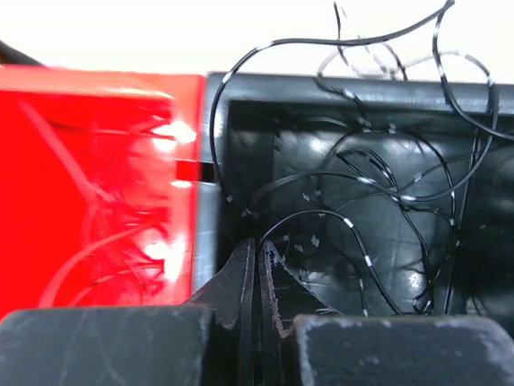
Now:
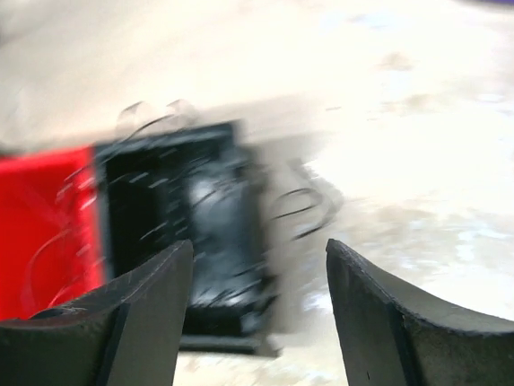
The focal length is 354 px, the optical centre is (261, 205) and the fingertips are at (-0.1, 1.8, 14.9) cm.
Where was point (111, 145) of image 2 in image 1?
[267, 84]
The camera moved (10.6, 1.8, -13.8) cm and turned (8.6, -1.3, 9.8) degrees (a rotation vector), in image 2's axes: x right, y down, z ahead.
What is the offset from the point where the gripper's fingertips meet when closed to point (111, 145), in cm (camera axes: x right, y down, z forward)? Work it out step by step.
Same point in image 1: (267, 84)
Lens distortion: small
Corrected for the turn = (267, 84) rotated by (-8.6, 1.3, -9.8) degrees = (259, 141)
Disparity in x = 259 − 111 = 148 px
Pixels from centre = 259 − 261 = -2 px
Depth = (focal length × move right − pixels from centre × move ahead) / disparity = (354 × 10.6 − (-2) × (-13.8)) / 148 = (3752.4 − 27.6) / 148 = 3724.8 / 148 = 25.2 cm
Right of the camera = (x − centre x) × depth / focal length = (111 − 261) × 25.2 / 354 = -10.7 cm
Down from the camera = (y − centre y) × depth / focal length = (145 − 205) × 25.2 / 354 = -4.3 cm
From the fingertips = (right, down, depth) − fingertips = (-10.7, -4.3, 25.2) − (-0.1, 1.8, 14.9) = (-10.6, -6.1, 10.3) cm
Is that point where the fingertips would close? no
